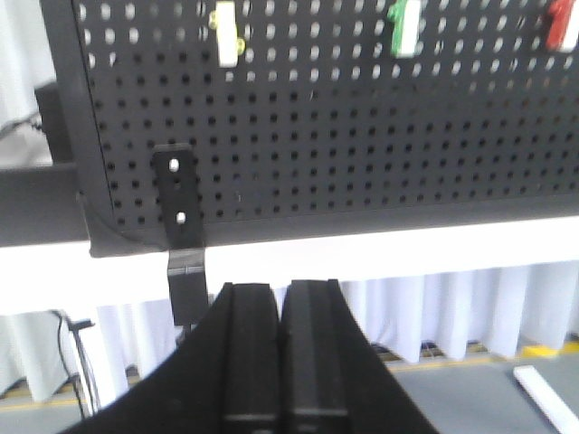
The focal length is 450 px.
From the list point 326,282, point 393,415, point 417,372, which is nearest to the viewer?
point 393,415

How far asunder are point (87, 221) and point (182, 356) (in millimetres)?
313

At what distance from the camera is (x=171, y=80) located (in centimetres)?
32.6

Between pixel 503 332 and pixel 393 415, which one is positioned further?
pixel 503 332

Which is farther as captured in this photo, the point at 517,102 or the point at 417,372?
the point at 417,372

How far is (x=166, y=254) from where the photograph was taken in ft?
1.24

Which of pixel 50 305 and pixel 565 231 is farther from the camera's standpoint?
pixel 565 231

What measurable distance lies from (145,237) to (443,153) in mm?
260

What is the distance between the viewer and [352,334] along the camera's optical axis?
9.1 centimetres

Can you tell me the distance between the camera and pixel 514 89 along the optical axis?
1.179 feet

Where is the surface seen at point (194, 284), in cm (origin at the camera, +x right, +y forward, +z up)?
(-6.9, 35.8, -7.0)

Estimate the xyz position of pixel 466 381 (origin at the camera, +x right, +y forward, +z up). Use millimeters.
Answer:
(555, 1332, -546)

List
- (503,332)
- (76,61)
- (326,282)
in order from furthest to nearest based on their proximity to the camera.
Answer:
(503,332)
(76,61)
(326,282)

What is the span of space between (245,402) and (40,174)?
0.36m

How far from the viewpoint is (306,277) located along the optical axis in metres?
0.37

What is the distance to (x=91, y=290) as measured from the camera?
35.8 centimetres

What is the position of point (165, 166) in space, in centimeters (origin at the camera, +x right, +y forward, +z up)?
(-8.9, 34.7, 2.4)

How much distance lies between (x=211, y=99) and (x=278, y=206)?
10.5cm

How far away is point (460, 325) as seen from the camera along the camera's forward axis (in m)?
1.24

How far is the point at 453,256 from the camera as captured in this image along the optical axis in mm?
387

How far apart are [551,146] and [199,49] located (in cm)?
30.5

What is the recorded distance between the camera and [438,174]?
1.253 feet

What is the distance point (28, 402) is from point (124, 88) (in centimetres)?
130.8
